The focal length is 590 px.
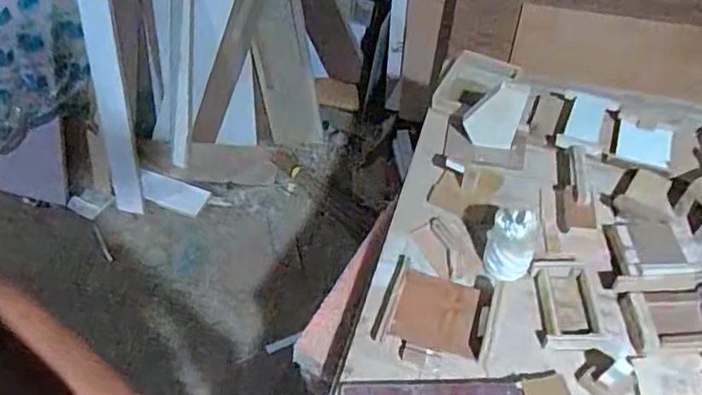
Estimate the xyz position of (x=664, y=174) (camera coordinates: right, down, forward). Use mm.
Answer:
(484, -36, 912)

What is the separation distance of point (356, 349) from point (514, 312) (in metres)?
0.22

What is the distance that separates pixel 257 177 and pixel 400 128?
488 mm

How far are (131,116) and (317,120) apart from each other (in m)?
0.62

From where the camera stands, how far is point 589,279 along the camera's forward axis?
0.82 meters

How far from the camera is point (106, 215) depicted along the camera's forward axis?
189.2cm

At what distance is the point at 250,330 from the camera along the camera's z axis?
1.64 m

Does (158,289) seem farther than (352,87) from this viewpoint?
No

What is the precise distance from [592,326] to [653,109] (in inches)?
16.22

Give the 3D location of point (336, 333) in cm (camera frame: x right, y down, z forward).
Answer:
(-2.2, 20.9, 90.7)

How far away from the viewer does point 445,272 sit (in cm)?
84.3

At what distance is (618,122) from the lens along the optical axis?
3.183 ft

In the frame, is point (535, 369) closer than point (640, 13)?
Yes

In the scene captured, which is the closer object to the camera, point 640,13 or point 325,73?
point 640,13

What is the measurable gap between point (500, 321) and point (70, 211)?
62.58 inches

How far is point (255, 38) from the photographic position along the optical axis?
6.783 feet

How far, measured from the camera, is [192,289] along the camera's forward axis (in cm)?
172.6

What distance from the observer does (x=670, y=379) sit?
74.2 cm

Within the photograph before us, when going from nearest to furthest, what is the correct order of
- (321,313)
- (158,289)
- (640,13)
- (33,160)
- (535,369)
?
(535,369) < (321,313) < (640,13) < (158,289) < (33,160)

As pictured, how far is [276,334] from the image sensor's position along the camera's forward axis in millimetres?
1621

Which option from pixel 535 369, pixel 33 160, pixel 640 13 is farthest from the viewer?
pixel 33 160

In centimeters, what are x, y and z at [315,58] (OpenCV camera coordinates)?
(-12.1, -47.6, 201.8)

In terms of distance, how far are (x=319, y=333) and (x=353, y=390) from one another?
0.17m
